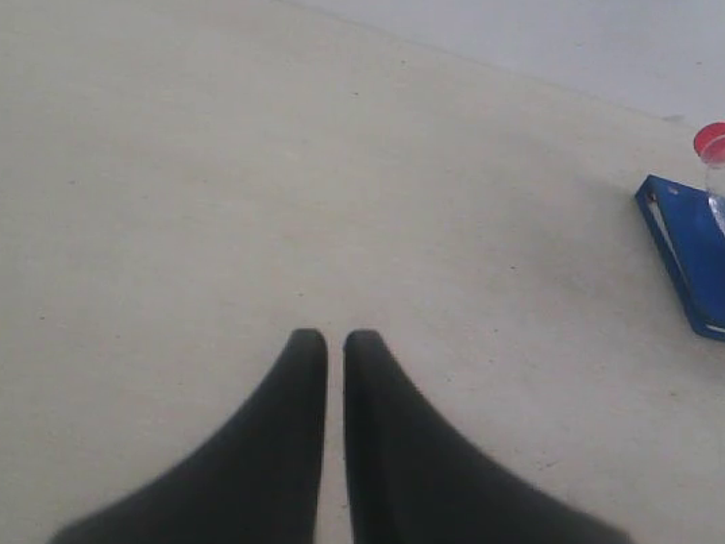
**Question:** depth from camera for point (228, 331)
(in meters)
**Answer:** 0.308 m

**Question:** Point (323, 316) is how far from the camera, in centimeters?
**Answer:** 33.3 cm

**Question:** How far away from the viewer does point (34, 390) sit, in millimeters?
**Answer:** 259 mm

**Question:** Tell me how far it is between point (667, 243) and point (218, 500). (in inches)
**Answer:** 18.5 in

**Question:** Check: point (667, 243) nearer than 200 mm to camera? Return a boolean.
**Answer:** false

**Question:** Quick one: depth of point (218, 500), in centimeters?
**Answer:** 6.3 cm

